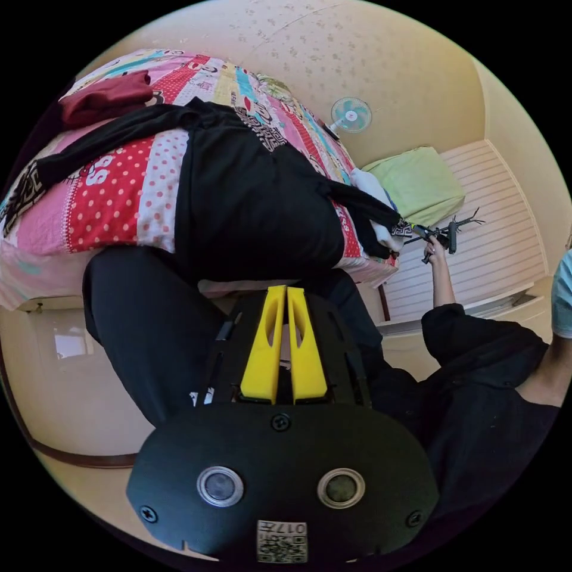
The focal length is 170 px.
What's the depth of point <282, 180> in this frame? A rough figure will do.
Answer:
14 in
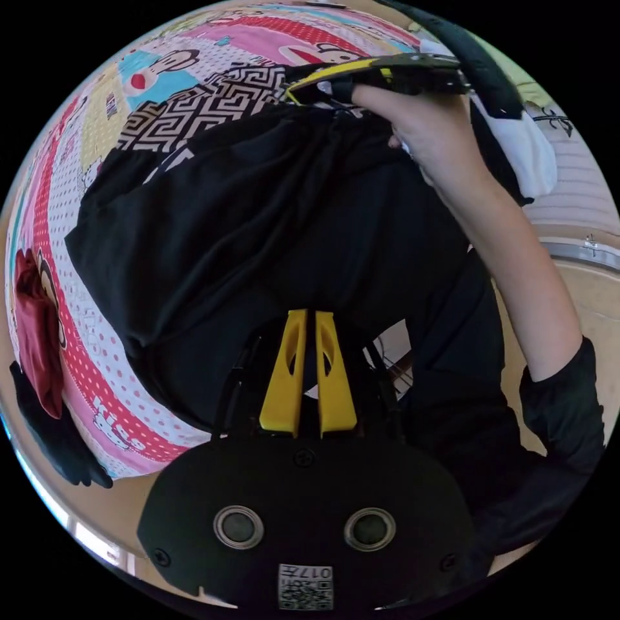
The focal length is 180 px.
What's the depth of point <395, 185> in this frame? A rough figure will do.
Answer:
4 in
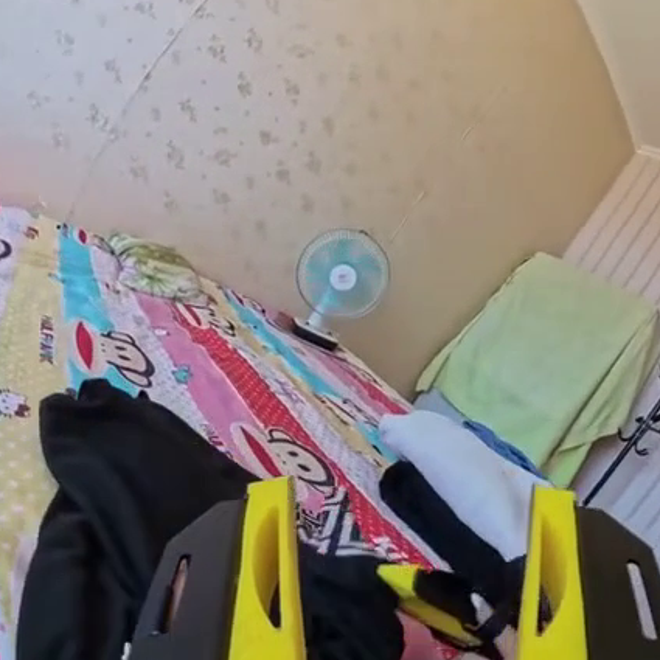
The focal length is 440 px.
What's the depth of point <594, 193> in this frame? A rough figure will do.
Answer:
110 in
